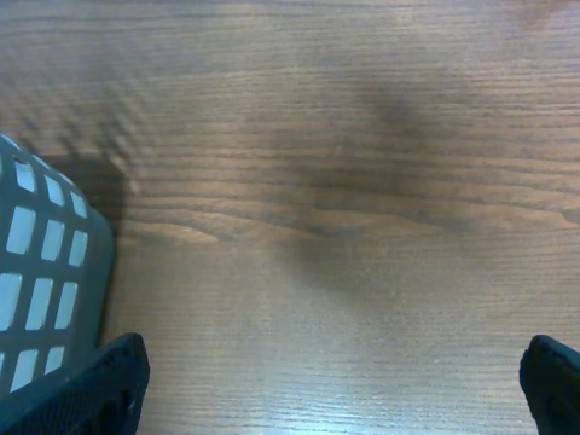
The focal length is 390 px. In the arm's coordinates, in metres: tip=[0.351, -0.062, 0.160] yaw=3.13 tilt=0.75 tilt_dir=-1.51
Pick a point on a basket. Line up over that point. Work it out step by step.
Basket: pixel (27, 236)
Where the gripper would land: (348, 344)
Error right in the image ~ -0.155 m
Error up in the image ~ 0.051 m
Image right, in the arm's axes = (cos(yaw), sin(yaw)) = (cos(3.13), sin(3.13)) = (-1.000, 0.012)
Image up, in the arm's axes = (-sin(yaw), cos(yaw)) = (-0.012, -1.000)
Move = error right * image right + error up * image up = -0.155 * (-1.000, 0.012) + 0.051 * (-0.012, -1.000) = (0.154, -0.053) m
New position = tip + move = (0.351, -0.062) + (0.154, -0.053) = (0.505, -0.115) m
Length of the move = sqrt(0.154**2 + (-0.053)**2) = 0.163 m
Lined up already (within 0.02 m)? 0.163 >= 0.02, so no
